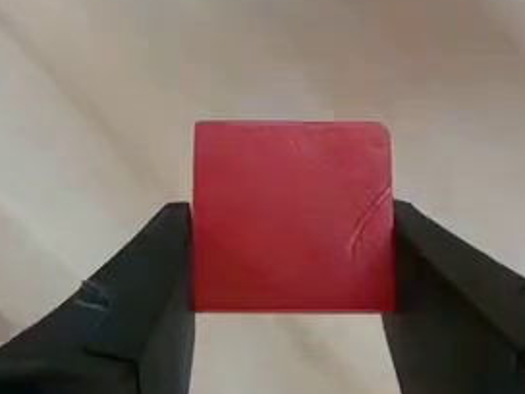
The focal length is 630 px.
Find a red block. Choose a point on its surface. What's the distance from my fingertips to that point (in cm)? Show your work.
Where the fingertips would meet: pixel (299, 237), depth: about 10.9 cm
Red block: pixel (294, 219), depth: about 9.2 cm
Forward = object depth - fingertip depth = 9.2 - 10.9 = -1.7 cm
Right of the fingertips: about -0.2 cm
Down from the fingertips: about -0.6 cm
Distance = sqrt(forward^2 + right^2 + down^2) = sqrt((-1.7)^2 + (-0.2)^2 + (-0.6)^2) = 1.8 cm
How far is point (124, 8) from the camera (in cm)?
14.2
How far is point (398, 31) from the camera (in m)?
0.132
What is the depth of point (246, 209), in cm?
9.2
